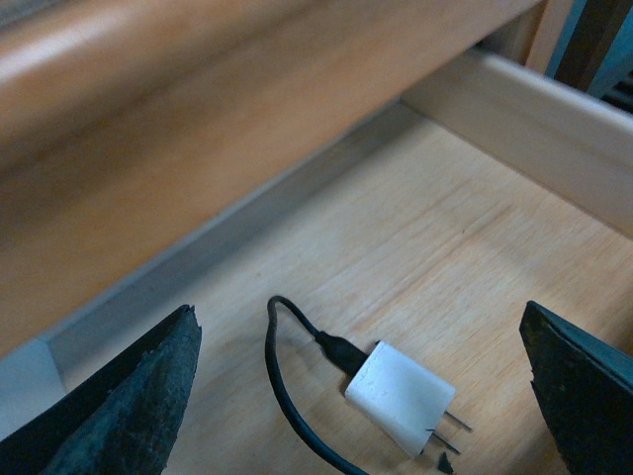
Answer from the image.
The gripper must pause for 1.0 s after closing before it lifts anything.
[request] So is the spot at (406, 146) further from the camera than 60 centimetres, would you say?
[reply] No
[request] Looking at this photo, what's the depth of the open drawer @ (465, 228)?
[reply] 32.2 centimetres
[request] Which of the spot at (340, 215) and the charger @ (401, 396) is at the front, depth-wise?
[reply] The charger @ (401, 396)
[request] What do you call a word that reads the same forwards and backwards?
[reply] It is called a palindrome.
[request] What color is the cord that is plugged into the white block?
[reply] Black
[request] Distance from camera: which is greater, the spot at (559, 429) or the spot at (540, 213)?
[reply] The spot at (540, 213)
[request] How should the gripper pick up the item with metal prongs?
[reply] Grip its body, avoiding the prongs.
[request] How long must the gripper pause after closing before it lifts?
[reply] It must pause for 1.0 s.
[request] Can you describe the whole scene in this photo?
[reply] The view looks down into an open wooden drawer that is nearly empty. A small white plug-in adapter with a black cord attached lies on the bottom. Dark gripper fingers show at the lower left and right edges.
